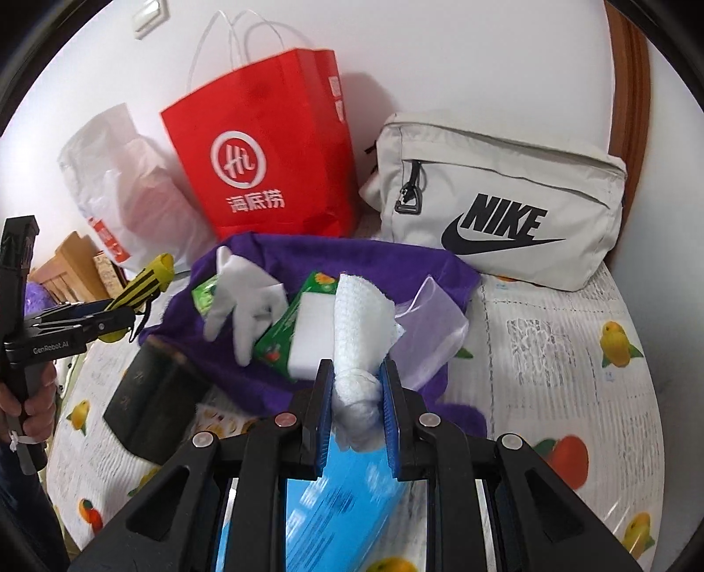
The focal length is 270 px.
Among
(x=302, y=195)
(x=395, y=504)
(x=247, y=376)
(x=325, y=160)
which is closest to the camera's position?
(x=395, y=504)

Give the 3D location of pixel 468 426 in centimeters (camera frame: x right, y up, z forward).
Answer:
(8.6, -9.8, 18.0)

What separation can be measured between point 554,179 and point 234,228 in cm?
44.2

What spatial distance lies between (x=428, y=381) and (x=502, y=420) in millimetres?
81

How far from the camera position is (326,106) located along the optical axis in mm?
261

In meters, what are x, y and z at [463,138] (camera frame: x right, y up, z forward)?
(0.116, 0.175, 0.241)

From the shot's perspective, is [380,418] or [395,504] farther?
[395,504]

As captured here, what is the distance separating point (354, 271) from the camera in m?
0.331

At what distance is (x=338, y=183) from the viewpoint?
326 mm

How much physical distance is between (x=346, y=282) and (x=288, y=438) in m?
0.085

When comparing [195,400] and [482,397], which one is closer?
[482,397]

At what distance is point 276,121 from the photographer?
0.244 meters

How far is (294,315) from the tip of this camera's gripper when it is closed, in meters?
0.168

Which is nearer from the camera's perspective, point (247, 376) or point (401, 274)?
point (247, 376)

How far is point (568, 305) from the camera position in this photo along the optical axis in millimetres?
256

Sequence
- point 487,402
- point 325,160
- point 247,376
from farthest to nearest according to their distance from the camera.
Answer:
point 325,160
point 247,376
point 487,402

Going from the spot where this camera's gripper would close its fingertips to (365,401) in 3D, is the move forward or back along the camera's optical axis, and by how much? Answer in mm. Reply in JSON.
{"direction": "back", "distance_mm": 36}

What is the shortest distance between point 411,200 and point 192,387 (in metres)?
0.315

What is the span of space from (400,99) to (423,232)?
21.6 centimetres

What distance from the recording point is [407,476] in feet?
0.202

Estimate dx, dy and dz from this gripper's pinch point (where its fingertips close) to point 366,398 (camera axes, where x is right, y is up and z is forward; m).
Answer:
(0.002, 0.000, -0.035)

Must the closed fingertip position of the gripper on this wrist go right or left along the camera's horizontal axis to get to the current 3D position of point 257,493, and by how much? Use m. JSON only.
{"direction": "left", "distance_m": 0.023}

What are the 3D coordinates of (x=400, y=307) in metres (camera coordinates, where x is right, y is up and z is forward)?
(0.044, -0.009, 0.281)

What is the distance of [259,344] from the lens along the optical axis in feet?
0.860

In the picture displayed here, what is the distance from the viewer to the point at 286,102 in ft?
0.744

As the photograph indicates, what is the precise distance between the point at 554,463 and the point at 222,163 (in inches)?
19.34

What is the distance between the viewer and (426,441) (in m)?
0.069
